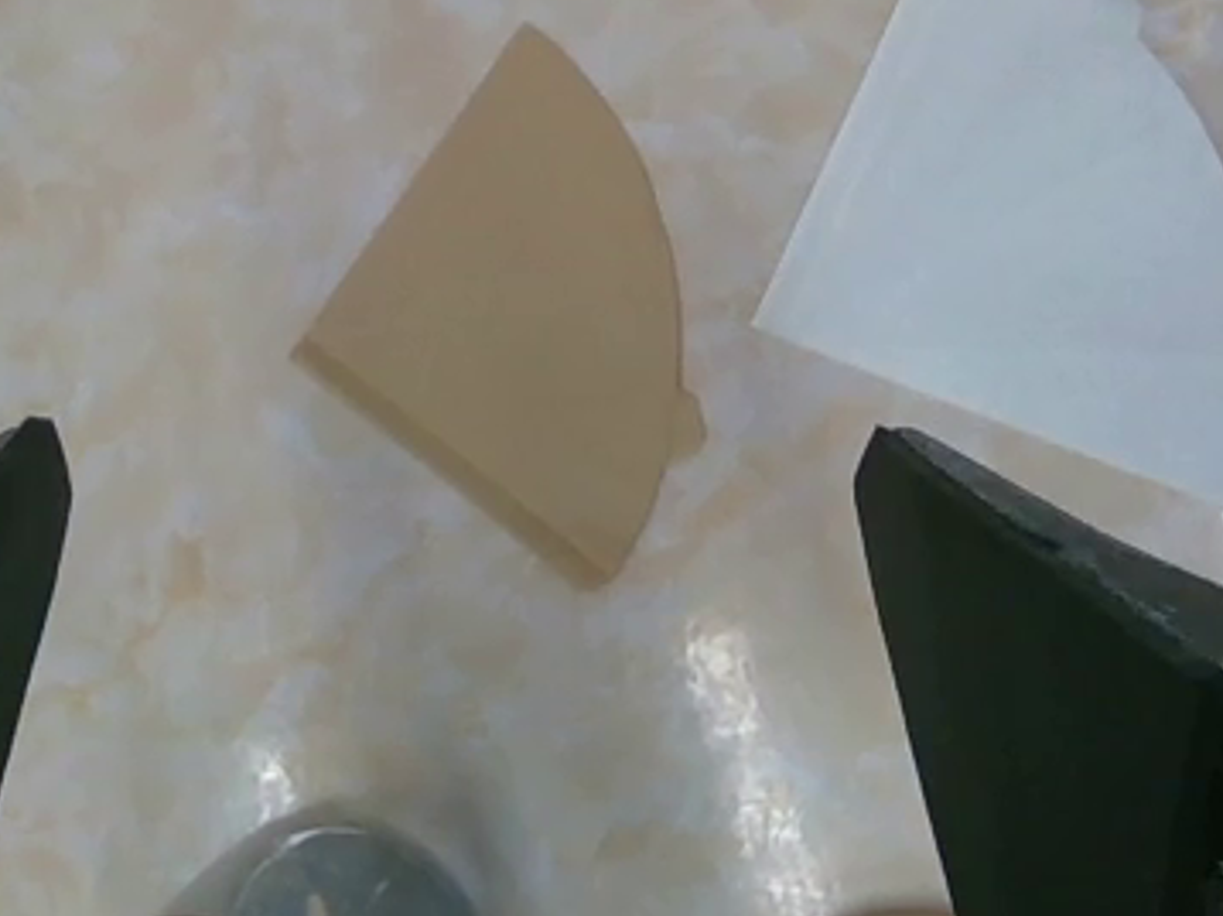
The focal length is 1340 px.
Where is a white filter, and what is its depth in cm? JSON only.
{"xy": [1023, 251], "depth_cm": 32.8}
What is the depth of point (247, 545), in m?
0.39
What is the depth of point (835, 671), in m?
0.33
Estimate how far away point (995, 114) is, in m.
0.34
